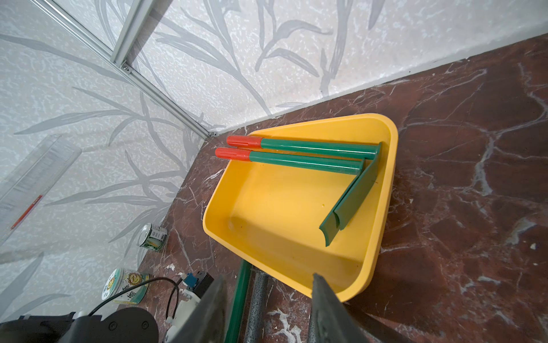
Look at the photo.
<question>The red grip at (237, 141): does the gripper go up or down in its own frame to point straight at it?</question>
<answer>down</answer>
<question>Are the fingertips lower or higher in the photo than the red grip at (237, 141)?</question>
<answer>Lower.</answer>
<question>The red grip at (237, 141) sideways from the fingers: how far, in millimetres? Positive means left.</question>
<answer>78</answer>
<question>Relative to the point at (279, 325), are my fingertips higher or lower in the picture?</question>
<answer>Higher.</answer>
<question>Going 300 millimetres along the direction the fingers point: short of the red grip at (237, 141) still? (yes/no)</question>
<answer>Yes.</answer>
